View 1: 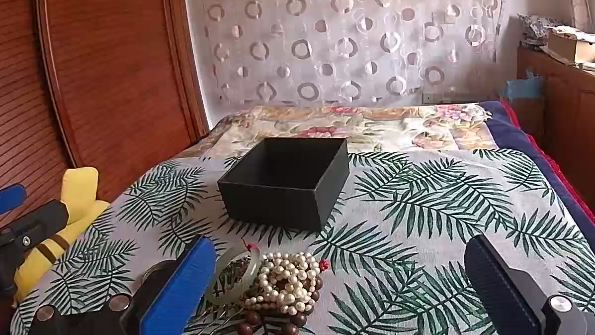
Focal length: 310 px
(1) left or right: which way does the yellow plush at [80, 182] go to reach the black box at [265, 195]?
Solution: right
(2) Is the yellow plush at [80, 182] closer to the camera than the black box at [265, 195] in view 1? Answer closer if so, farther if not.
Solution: farther
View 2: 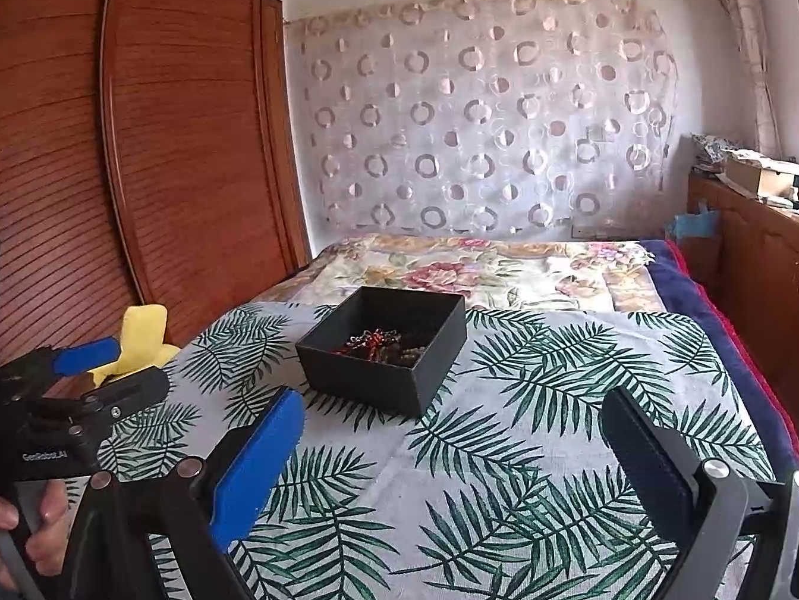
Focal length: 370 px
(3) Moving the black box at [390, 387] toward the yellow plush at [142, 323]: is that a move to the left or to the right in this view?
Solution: left
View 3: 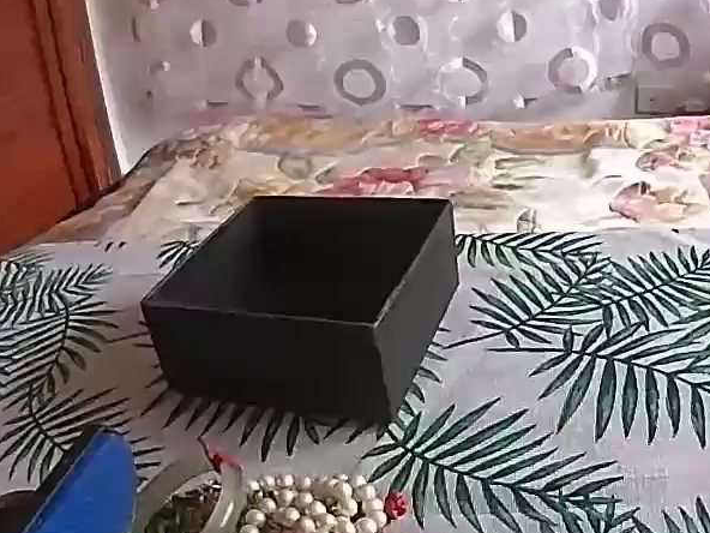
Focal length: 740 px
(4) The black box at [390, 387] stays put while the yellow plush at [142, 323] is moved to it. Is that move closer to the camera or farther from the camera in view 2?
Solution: closer
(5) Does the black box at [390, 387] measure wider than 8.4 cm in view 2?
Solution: yes
